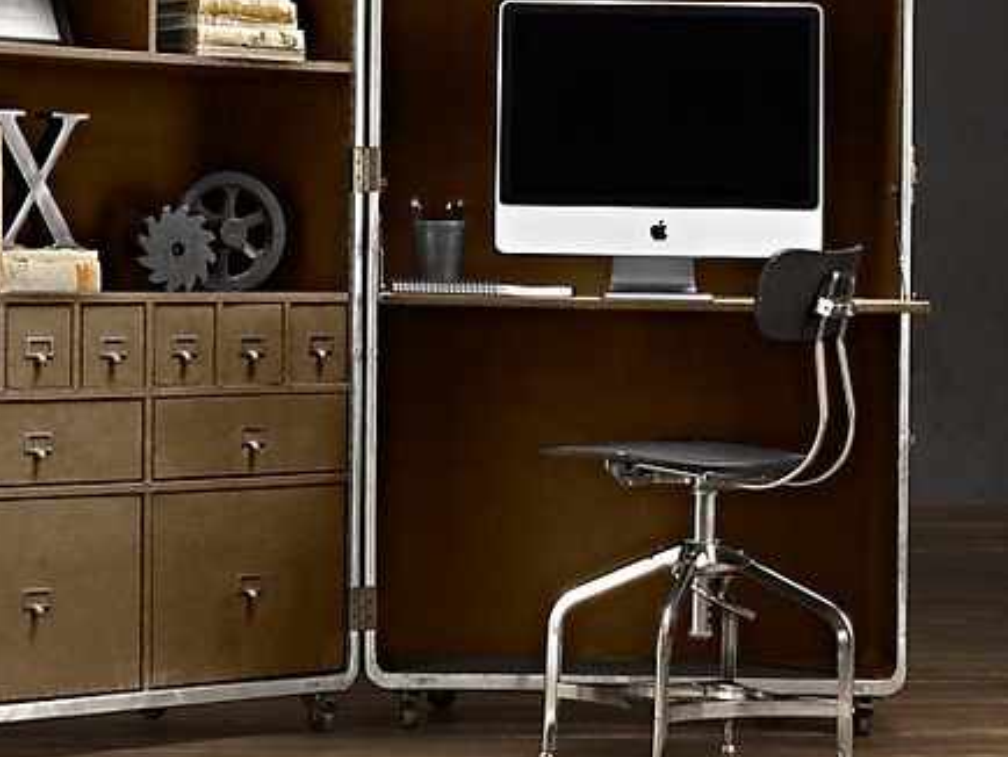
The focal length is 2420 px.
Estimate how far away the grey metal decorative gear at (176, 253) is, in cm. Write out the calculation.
Edges: (179, 205), (179, 291)
True size ≈ 17.0 cm
Size in the image = 291 − 205 = 86 px
Distance from the camera = focal length × true size / size in the image = 2420 × 17.0 / 86 = 478.4 cm
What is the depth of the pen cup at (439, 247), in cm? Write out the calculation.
Edges: (439, 219), (439, 284)
True size ≈ 13.0 cm
Size in the image = 284 − 219 = 65 px
Distance from the camera = focal length × true size / size in the image = 2420 × 13.0 / 65 = 484.0 cm
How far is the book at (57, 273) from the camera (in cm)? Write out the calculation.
Edges: (0, 270), (101, 272)
True size ≈ 19.1 cm
Size in the image = √((101 − 0)² + (272 − 270)²) = 101 px
Distance from the camera = focal length × true size / size in the image = 2420 × 19.1 / 101 = 457.6 cm
